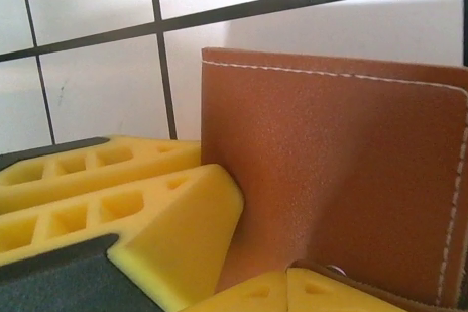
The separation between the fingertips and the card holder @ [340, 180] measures 3.0 cm.
